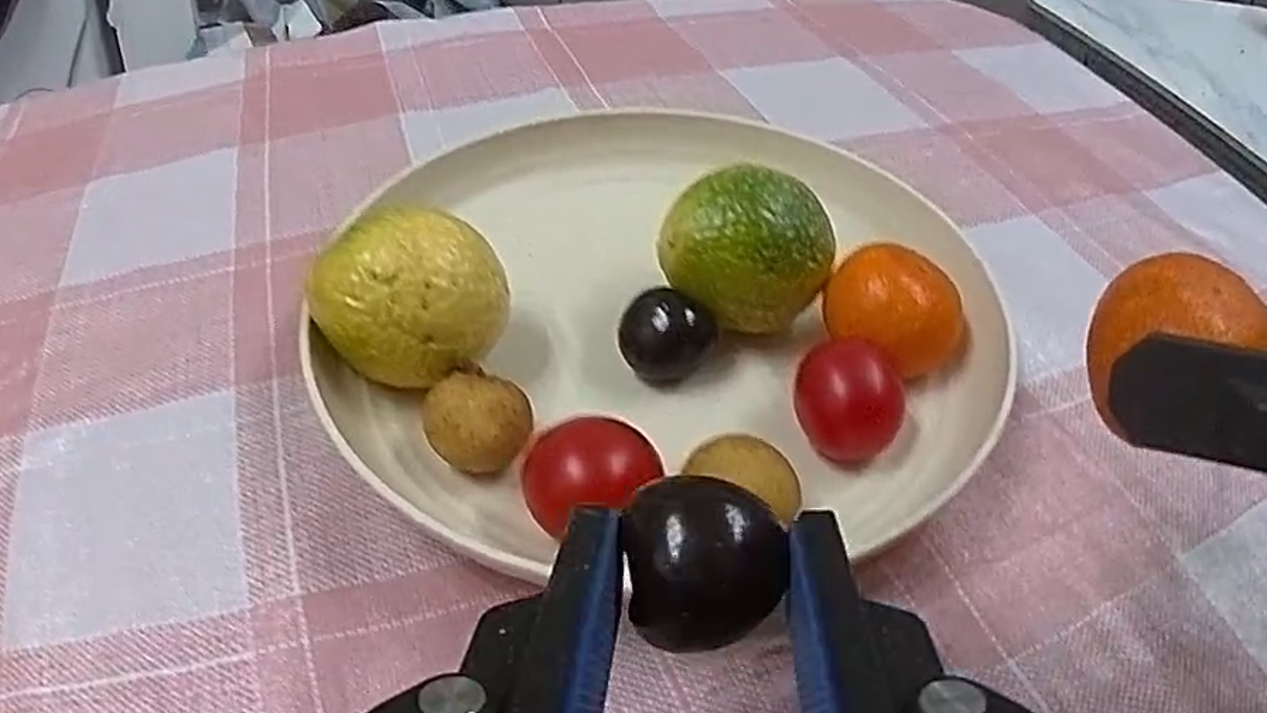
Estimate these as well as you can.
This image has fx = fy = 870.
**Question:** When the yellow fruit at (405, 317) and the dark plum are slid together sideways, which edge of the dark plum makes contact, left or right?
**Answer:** left

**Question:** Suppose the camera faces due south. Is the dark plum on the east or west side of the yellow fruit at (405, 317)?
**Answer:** west

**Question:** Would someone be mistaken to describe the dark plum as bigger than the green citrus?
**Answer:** yes

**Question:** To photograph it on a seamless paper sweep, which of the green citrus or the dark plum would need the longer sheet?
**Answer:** the green citrus

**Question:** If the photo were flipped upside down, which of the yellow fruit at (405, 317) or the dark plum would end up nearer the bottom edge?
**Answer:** the yellow fruit

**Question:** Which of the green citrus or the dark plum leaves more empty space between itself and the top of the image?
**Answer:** the dark plum

